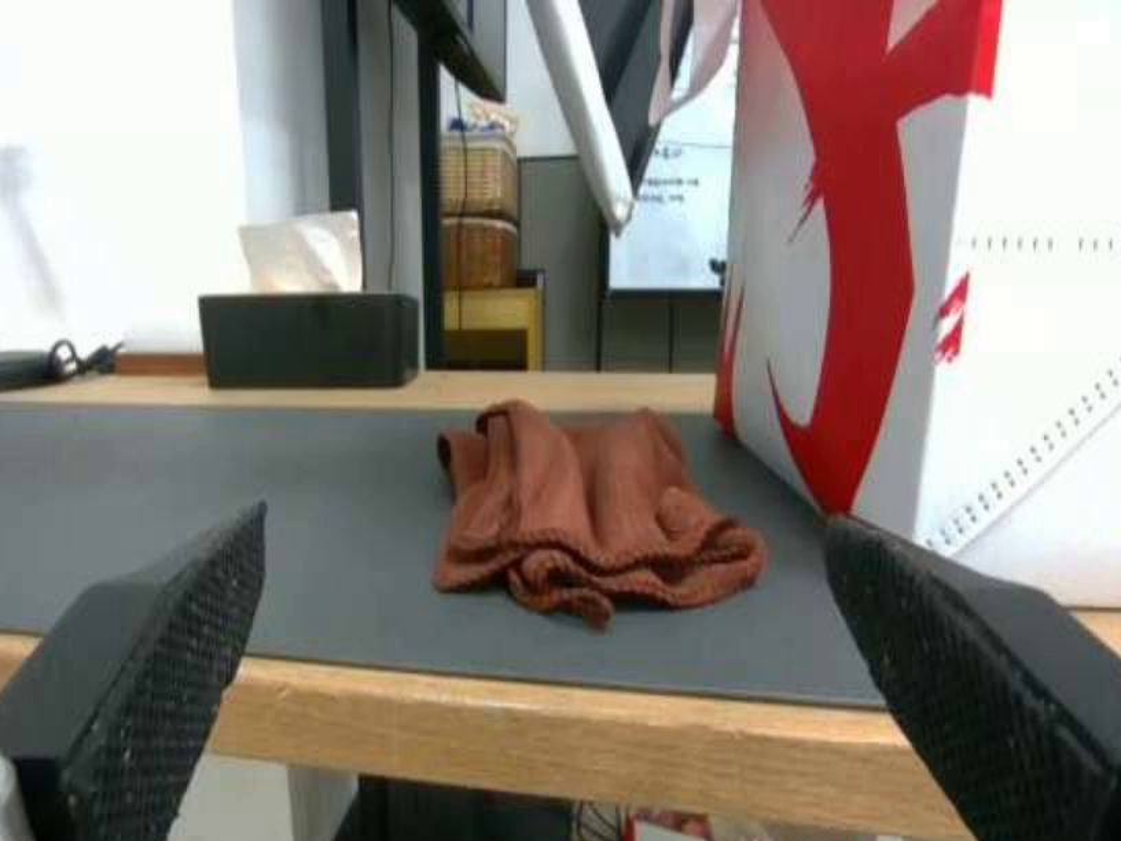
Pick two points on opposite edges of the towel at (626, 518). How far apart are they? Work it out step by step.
True size ≈ 12.9 cm
Edges: (453, 507), (744, 526)
Apparent size = sqrt((744 - 453)^2 + (526 - 507)^2) = 292 px
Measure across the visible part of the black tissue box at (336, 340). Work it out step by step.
True size ≈ 24.6 cm
Edges: (202, 340), (418, 340)
Apparent size = 418 - 202 = 216 px
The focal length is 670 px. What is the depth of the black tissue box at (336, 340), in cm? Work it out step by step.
Depth = focal length * true size / apparent size = 670 * 24.6 / 216 = 76.3 cm
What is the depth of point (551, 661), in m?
0.216
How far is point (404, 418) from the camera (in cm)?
59.5
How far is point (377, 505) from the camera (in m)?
0.373
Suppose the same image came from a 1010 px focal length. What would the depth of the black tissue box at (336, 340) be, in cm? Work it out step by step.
Depth = focal length * true size / apparent size = 1010 * 24.6 / 216 = 115.0 cm
